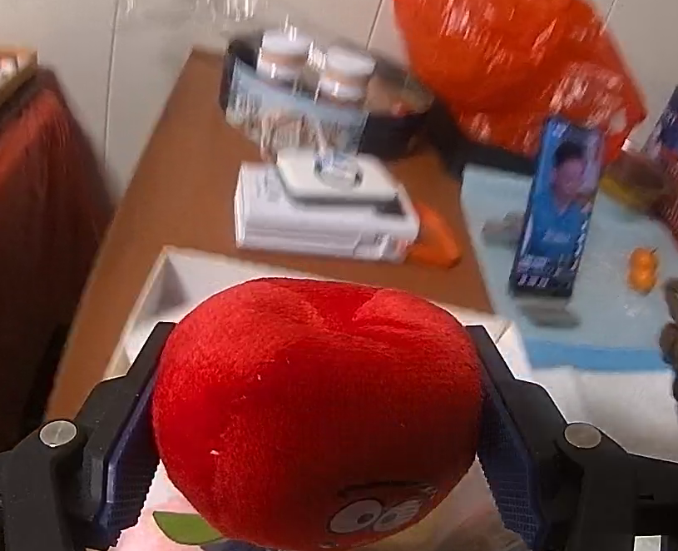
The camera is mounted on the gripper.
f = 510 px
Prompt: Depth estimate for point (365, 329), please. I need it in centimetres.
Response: 9.3 cm

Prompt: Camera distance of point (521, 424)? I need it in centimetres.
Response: 8.2 cm

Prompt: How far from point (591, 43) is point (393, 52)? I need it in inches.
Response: 12.6 in

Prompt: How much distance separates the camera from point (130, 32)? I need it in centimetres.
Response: 66.7 cm

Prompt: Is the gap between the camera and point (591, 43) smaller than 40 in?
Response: yep

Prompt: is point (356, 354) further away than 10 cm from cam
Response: nope

